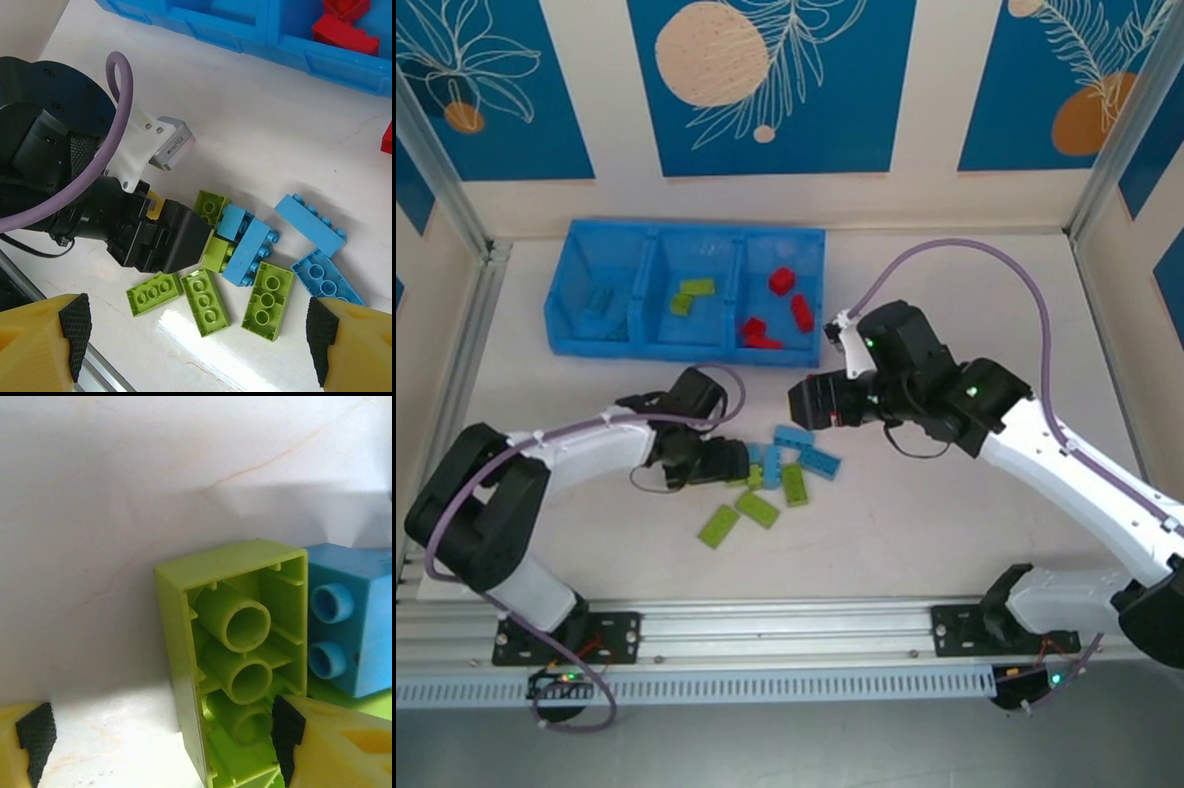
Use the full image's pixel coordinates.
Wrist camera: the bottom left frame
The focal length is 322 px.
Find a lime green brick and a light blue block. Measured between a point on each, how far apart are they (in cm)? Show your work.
Lime green brick: at (233, 641), depth: about 7.8 cm
Light blue block: at (364, 616), depth: about 7.1 cm
Gap in the image plane: about 2.8 cm
Depth gap = 7.8 - 7.1 = 0.7 cm
Total distance = sqrt(gap in the image plane^2 + depth gap^2) = sqrt(2.8^2 + 0.7^2) = 2.9 cm
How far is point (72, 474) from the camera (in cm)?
7.3
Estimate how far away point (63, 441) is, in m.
0.07
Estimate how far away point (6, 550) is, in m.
0.07
